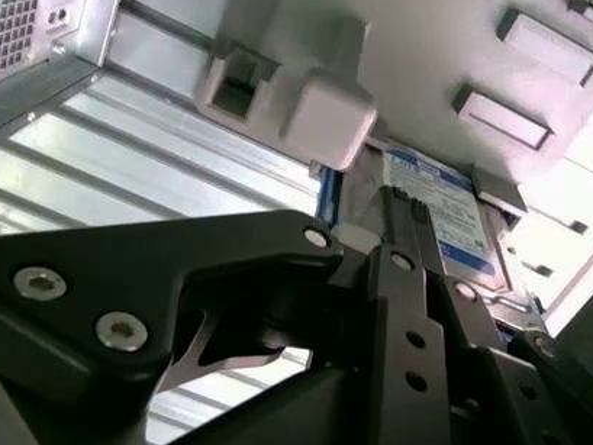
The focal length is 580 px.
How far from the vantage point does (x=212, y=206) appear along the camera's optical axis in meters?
0.399

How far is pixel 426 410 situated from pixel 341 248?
0.047 m

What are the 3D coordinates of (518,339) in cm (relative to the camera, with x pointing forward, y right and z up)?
(11.5, 4.7, -2.5)

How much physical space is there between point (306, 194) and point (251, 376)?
0.172 m

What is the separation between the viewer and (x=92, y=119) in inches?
14.97

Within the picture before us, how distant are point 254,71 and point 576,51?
0.177m

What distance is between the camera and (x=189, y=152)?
38.2 cm

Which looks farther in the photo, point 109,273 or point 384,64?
point 384,64

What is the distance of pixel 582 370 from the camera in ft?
0.368

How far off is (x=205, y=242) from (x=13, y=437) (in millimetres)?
41

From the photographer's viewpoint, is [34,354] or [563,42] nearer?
[34,354]

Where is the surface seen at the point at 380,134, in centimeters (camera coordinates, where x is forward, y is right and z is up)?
(32.6, 4.8, 5.0)

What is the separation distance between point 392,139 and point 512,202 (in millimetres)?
82

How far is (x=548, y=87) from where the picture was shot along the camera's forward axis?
323 mm

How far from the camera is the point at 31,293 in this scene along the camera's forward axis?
0.076 meters

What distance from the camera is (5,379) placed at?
2.97 inches

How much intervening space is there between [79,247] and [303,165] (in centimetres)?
29.4

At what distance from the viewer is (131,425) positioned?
0.077m

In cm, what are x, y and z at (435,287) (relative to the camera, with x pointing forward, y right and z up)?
(12.4, 3.1, -1.4)

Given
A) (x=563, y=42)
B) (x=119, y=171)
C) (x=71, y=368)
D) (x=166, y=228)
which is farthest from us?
(x=119, y=171)

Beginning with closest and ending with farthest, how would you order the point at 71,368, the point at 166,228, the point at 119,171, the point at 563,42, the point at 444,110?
the point at 71,368 < the point at 166,228 < the point at 563,42 < the point at 444,110 < the point at 119,171

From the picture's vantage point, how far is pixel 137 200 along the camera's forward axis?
0.405 metres

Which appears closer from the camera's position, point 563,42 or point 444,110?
point 563,42
